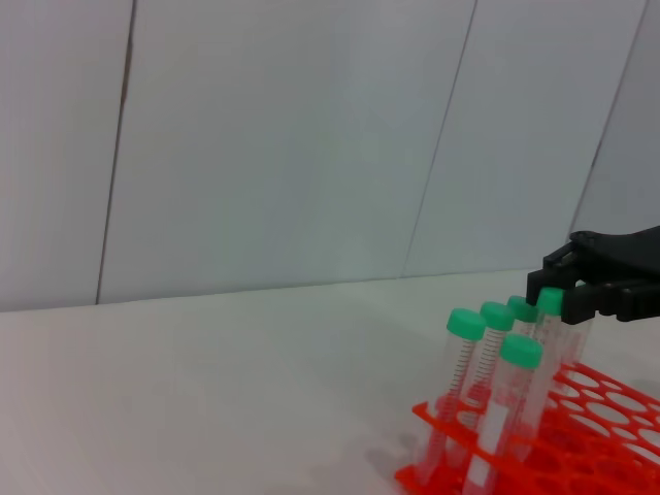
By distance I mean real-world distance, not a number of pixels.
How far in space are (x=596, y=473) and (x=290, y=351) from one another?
25.6cm

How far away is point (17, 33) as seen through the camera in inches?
17.27

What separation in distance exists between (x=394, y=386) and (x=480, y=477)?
16.7 centimetres

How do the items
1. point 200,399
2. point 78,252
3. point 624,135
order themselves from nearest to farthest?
point 200,399, point 78,252, point 624,135

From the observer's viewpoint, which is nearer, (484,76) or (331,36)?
(331,36)

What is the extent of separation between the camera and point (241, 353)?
0.512 metres

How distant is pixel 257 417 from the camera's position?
429 millimetres

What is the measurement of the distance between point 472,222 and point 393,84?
260mm

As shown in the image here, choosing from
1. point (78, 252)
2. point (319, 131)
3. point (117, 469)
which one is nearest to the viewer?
point (117, 469)

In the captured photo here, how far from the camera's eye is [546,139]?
874 mm

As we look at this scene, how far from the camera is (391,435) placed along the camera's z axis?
1.462ft

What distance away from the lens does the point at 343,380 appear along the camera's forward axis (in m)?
0.507

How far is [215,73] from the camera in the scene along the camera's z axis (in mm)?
537

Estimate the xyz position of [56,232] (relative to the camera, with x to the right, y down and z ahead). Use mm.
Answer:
(-213, -14, 507)

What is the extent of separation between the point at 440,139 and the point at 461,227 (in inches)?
5.64

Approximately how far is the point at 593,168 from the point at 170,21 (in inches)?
28.55

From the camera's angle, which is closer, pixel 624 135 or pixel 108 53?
pixel 108 53

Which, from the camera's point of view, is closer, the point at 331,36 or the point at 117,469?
the point at 117,469

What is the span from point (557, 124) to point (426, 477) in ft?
2.116

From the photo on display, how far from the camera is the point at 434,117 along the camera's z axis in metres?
0.721

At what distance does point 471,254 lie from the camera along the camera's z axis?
872 mm

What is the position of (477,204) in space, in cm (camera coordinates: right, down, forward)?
(20.6, -6.0, 83.7)

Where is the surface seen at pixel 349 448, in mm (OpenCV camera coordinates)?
(17, 132, 419)
